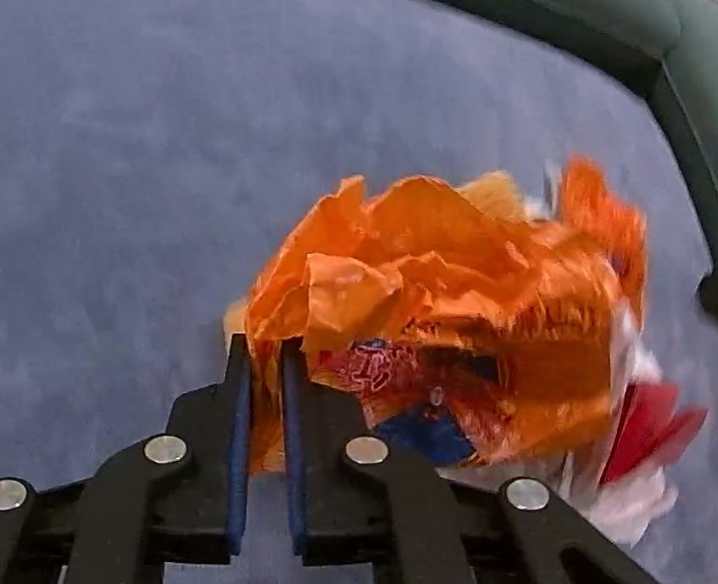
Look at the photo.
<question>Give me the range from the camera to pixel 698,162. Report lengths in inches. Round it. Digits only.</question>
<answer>31</answer>
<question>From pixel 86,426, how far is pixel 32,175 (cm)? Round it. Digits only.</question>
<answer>13</answer>
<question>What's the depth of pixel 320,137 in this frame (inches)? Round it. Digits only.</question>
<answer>11</answer>
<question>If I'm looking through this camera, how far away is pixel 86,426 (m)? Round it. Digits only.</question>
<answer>0.18</answer>
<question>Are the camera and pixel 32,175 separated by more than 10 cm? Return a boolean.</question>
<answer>true</answer>
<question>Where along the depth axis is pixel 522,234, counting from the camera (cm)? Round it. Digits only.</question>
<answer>15</answer>
